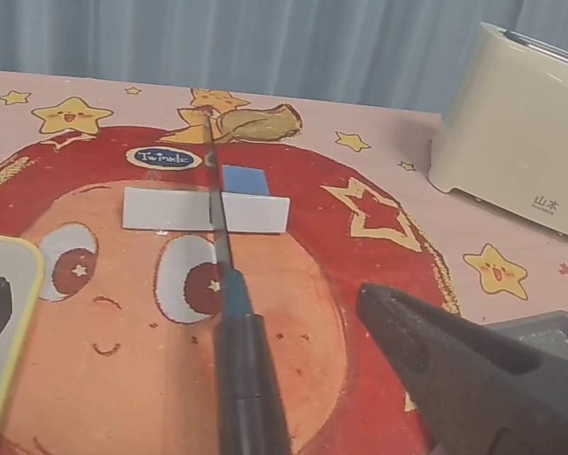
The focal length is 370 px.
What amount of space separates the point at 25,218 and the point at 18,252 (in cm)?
3.5

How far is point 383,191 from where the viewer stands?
0.36m

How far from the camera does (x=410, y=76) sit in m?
1.06

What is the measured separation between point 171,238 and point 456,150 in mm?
277

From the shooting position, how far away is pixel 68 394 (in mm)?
159

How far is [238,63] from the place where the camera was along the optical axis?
0.89 meters

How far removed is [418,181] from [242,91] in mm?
691

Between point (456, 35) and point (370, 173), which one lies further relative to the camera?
point (456, 35)

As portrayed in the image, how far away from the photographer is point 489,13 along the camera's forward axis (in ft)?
3.18

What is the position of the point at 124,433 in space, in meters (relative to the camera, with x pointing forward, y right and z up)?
(0.157, -0.065, -0.098)

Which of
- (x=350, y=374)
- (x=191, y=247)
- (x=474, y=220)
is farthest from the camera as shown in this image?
(x=474, y=220)

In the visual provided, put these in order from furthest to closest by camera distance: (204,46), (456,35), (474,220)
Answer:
1. (456,35)
2. (204,46)
3. (474,220)

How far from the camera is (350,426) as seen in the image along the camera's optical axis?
19.2 centimetres

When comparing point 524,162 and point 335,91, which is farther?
point 335,91

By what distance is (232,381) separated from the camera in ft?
0.44

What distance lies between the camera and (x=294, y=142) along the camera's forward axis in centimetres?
38.9

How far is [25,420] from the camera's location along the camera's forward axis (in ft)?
0.47

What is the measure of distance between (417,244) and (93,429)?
257mm

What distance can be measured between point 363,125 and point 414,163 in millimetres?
85

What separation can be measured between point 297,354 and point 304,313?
28 millimetres

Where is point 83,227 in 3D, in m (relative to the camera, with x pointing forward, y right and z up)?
(0.230, -0.133, -0.006)

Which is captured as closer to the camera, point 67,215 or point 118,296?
point 118,296

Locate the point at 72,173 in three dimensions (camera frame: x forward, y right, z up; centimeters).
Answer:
(26.3, -16.7, 3.6)
